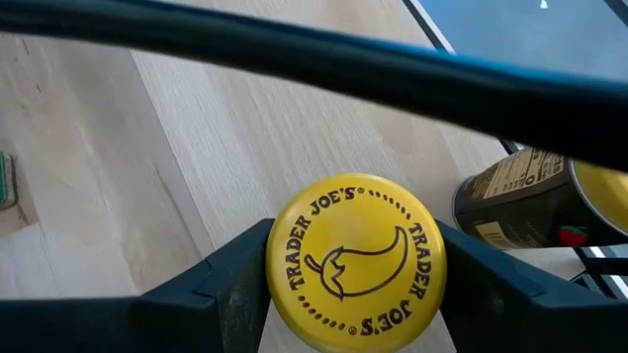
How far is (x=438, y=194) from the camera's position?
201mm

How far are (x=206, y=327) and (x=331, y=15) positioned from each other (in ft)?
0.764

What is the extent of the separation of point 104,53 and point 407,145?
0.854 feet

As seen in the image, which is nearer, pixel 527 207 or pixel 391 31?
pixel 527 207

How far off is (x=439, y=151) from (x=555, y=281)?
0.155 m

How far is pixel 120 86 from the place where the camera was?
263 mm

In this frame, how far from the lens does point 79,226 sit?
0.234m

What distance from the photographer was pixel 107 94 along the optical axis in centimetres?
26.1

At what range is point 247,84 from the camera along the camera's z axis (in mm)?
217

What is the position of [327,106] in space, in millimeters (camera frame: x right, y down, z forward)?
(9, -47, 215)

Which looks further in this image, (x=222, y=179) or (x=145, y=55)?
(x=145, y=55)

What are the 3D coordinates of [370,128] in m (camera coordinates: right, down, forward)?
(0.038, -0.032, 0.211)

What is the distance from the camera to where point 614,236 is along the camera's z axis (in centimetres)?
10.8

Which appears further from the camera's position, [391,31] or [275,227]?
[391,31]

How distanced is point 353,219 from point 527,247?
126 millimetres

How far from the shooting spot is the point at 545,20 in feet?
4.239

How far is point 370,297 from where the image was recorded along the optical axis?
0.075 m

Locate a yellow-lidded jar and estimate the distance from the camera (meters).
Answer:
(356, 261), 0.077 meters
